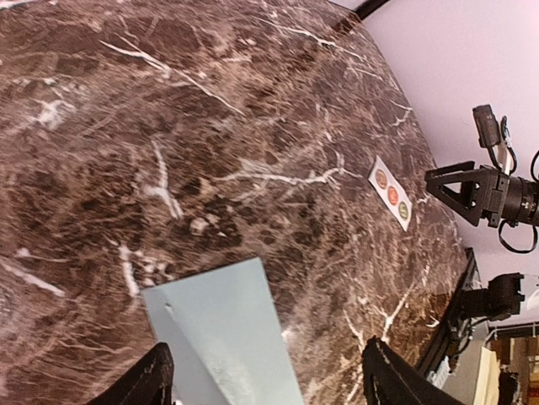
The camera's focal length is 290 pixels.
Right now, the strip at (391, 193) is 40.1 centimetres from the gripper tips.
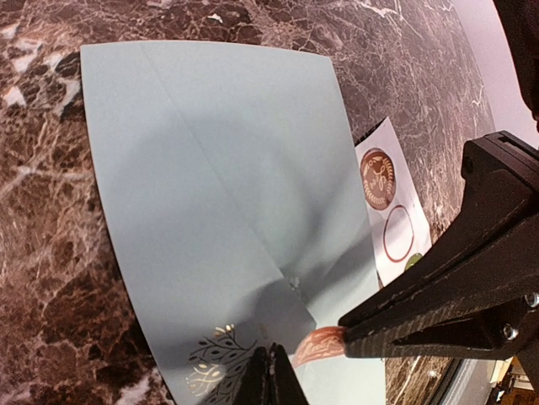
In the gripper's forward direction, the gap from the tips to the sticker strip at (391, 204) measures 7.7 centimetres.
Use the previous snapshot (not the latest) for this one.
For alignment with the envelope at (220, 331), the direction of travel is left.
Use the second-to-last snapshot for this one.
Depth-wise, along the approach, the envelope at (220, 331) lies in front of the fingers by 9.5 centimetres.
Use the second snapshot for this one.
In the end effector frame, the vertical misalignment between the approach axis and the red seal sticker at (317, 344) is 1.3 centimetres up.
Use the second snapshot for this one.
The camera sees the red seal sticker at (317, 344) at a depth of 8.2 centimetres.
